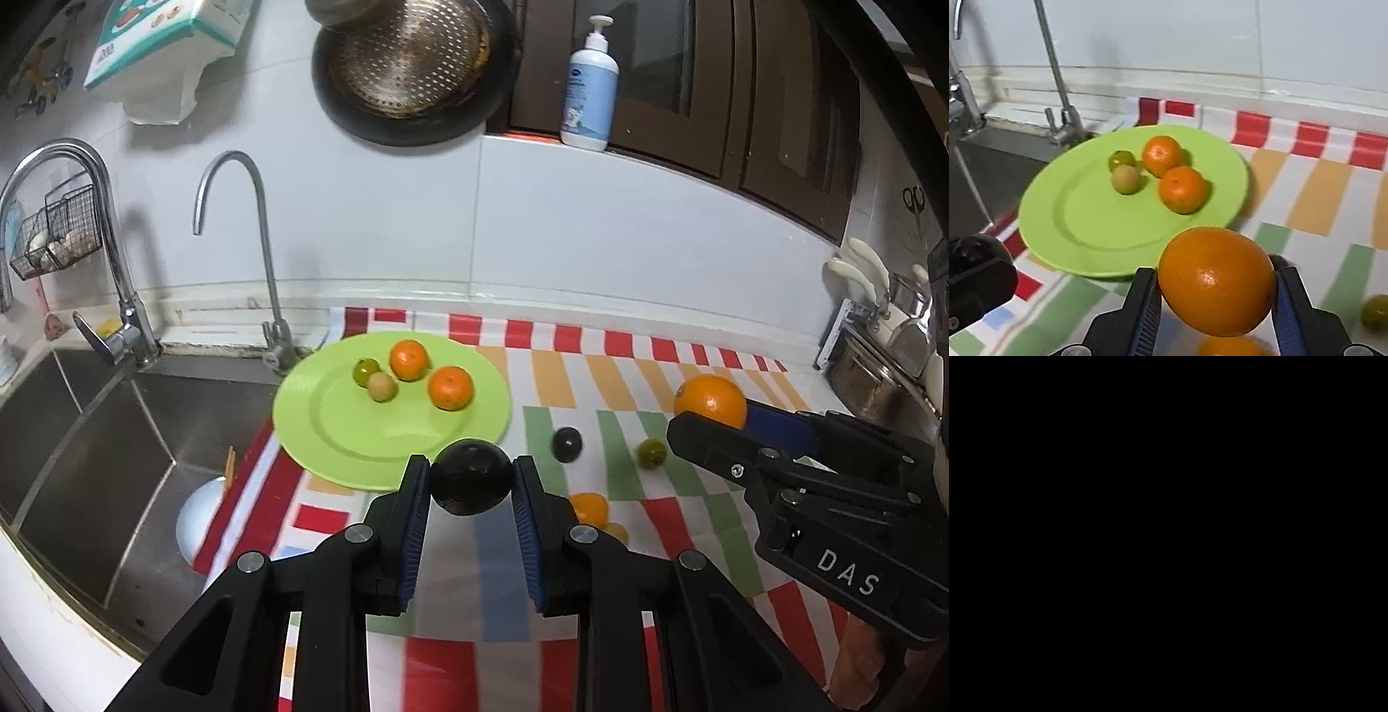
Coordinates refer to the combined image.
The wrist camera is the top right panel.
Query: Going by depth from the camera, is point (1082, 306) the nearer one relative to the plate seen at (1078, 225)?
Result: yep
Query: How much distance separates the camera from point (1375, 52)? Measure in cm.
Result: 35.0
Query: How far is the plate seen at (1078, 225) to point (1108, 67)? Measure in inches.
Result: 10.4
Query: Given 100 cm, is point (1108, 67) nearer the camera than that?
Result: yep
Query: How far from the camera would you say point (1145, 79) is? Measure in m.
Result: 0.520
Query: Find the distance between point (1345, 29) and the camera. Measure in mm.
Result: 354
